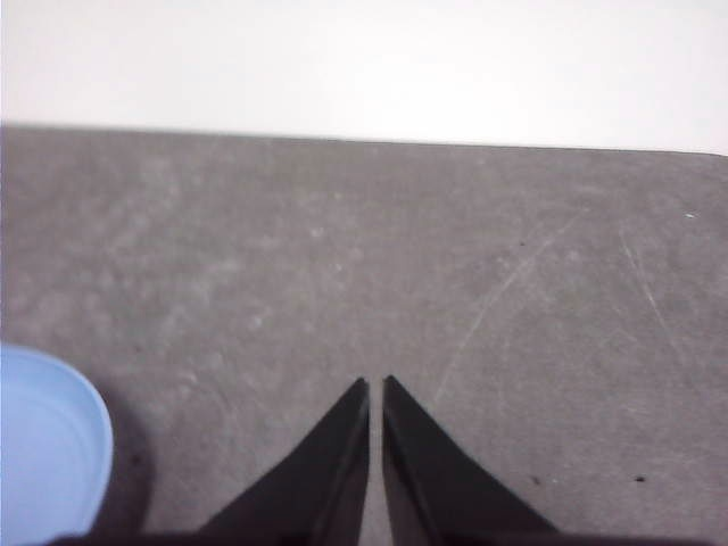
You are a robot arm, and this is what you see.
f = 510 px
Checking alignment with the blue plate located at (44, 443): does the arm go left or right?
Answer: left
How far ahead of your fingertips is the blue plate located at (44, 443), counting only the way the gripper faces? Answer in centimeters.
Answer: 9.9 centimetres
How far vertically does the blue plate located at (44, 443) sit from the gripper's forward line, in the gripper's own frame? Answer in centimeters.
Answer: down 9.6 centimetres
